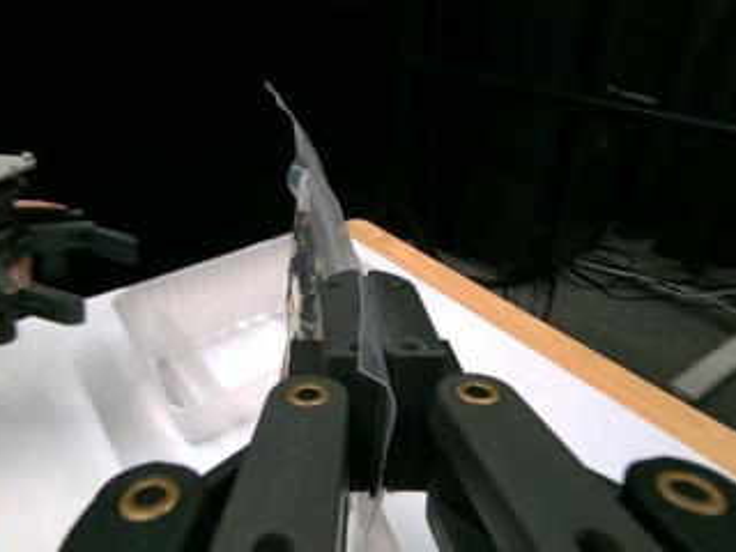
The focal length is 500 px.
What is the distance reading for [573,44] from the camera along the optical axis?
57.72 inches

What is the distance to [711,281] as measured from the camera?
197.1 centimetres

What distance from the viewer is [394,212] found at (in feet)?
5.865

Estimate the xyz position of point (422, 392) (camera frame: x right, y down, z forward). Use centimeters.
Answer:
(0.8, 1.8, 7.9)

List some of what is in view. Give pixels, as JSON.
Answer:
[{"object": "bag", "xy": [316, 228]}]

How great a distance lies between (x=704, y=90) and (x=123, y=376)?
2181mm

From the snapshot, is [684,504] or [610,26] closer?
[684,504]

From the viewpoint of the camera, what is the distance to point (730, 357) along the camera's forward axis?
60.69 inches

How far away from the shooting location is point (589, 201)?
1.858m

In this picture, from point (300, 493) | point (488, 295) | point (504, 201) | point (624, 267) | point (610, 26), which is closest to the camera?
point (300, 493)

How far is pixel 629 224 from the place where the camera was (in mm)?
2203

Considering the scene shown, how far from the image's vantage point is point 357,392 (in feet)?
0.252

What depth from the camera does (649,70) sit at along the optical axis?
1.844 meters

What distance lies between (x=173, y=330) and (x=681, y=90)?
6.826 ft

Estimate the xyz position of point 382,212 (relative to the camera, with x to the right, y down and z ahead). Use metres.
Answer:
(0.049, -0.224, 1.784)

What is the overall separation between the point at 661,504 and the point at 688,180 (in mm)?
2268

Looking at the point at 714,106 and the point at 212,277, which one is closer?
the point at 212,277

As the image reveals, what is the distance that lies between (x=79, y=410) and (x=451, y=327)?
0.391 m
